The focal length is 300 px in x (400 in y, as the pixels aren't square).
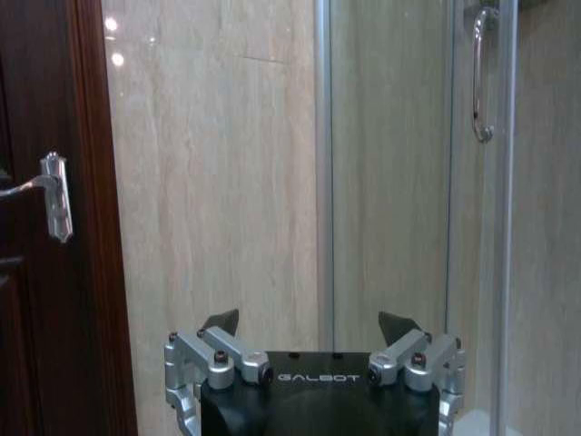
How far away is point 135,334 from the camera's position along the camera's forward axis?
637 millimetres

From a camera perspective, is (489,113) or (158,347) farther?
(158,347)

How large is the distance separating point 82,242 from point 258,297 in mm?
409

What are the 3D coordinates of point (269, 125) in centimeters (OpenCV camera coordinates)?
(-6.9, -17.7, 75.1)

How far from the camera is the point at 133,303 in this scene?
63.1 cm

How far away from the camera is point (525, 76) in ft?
3.63

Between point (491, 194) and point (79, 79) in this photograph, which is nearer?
point (491, 194)

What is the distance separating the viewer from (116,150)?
599 millimetres

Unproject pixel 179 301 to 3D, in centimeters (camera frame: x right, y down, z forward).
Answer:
(-26.8, 14.0, 67.4)

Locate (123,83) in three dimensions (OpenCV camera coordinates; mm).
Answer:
(-352, -206, 597)

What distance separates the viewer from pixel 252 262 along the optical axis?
75.2cm

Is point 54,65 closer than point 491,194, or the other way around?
point 491,194

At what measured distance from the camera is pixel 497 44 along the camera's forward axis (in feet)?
1.53

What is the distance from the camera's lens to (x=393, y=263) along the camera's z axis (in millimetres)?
637

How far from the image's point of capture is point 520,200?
1.11m

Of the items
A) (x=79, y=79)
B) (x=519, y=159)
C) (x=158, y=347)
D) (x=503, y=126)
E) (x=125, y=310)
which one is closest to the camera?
(x=503, y=126)

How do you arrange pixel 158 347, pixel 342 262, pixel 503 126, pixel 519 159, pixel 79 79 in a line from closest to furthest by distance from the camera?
1. pixel 503 126
2. pixel 79 79
3. pixel 158 347
4. pixel 342 262
5. pixel 519 159

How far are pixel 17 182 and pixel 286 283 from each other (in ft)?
1.99

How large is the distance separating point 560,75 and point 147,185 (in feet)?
4.32

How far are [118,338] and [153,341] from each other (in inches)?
2.85

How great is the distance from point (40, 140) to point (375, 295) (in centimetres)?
76.3

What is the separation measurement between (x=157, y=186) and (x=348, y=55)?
510 millimetres

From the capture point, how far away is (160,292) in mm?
655
